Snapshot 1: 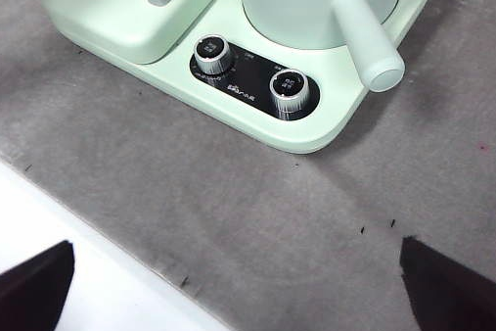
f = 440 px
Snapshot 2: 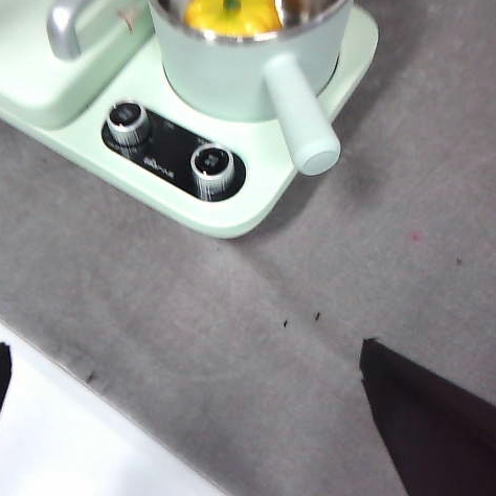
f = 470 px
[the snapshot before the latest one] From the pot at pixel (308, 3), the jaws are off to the left as seen in the photo.
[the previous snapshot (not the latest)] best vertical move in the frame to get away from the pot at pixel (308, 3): down
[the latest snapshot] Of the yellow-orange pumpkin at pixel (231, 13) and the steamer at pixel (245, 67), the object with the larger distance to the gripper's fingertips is the yellow-orange pumpkin.
